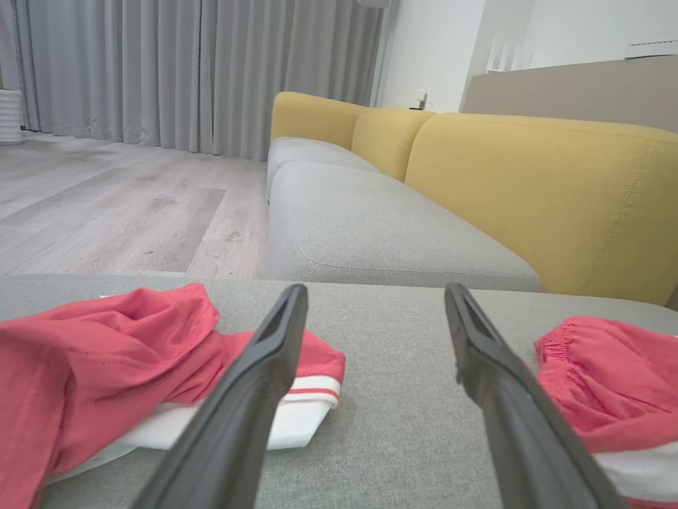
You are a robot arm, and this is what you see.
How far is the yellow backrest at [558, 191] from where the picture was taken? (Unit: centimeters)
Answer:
76
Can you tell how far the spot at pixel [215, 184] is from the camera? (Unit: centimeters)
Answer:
238
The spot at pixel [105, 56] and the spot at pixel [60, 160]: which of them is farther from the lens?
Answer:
spot at pixel [105, 56]
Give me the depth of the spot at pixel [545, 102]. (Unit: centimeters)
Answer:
124
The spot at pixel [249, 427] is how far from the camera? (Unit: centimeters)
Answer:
7
